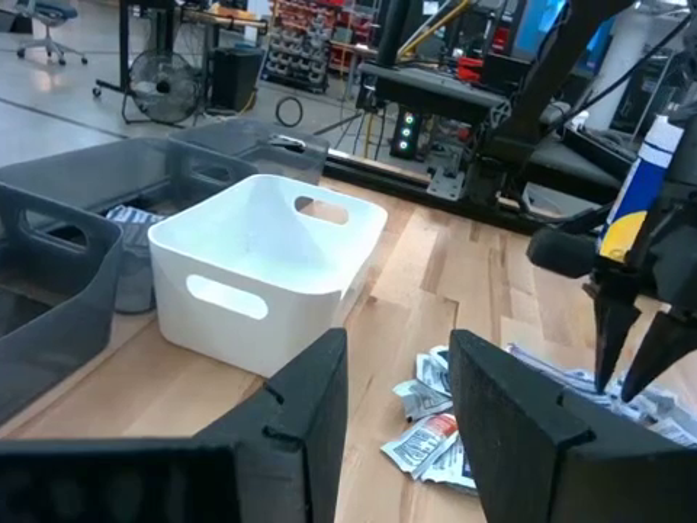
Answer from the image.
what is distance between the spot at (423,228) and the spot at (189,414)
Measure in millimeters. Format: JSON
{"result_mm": 425}

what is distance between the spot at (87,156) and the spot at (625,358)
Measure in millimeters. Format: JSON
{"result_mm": 542}

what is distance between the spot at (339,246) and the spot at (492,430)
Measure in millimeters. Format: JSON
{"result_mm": 387}

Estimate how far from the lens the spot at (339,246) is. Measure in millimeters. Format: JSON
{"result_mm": 463}

